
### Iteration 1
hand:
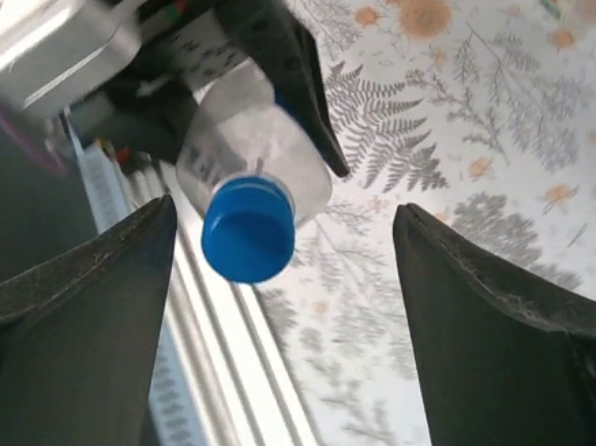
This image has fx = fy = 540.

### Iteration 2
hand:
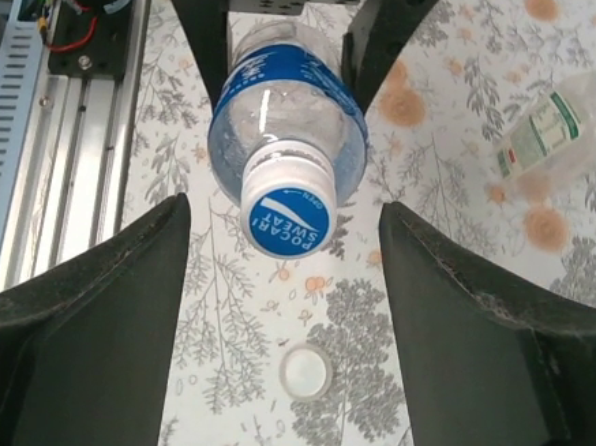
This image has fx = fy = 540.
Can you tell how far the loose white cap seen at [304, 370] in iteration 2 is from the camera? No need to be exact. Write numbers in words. Four hundred eighteen millimetres.
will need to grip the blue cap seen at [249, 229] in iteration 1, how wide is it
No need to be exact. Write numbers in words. Twenty-nine millimetres.
